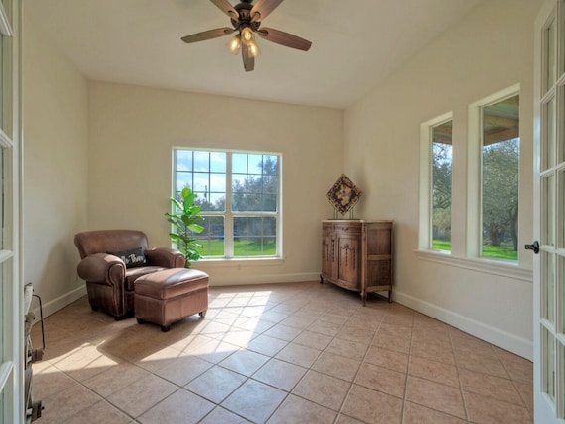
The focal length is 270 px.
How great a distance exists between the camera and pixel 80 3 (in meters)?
2.42

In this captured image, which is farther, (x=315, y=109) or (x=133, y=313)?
(x=315, y=109)

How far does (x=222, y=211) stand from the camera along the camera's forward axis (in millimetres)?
4338

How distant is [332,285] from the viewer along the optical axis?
424cm

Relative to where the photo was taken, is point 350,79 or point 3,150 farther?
point 350,79

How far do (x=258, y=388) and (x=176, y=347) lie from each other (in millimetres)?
905

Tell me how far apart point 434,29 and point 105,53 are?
3613 mm

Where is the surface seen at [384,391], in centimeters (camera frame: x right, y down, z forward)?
(63, 112, 168)

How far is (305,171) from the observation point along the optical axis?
14.9 feet

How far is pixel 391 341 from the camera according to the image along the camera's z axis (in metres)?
2.35

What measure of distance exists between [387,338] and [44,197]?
3.75 m

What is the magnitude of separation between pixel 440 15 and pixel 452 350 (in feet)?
9.77

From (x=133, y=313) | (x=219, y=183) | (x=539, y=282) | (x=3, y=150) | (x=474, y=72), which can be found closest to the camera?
(x=3, y=150)

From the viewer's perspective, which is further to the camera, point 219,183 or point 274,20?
point 219,183

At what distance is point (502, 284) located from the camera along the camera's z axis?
222 cm

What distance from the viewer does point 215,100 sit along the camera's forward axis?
4.21m

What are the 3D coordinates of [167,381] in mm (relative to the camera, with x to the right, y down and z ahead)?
(-758, 1112, 1792)

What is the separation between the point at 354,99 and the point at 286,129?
1.18 m

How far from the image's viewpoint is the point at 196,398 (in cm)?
162

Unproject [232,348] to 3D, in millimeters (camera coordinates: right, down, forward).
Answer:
(-413, 1125, 2236)

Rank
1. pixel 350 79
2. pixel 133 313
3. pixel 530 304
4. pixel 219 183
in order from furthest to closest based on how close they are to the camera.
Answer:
pixel 219 183
pixel 350 79
pixel 133 313
pixel 530 304

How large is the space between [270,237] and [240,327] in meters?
2.02

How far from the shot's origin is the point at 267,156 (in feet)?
14.8
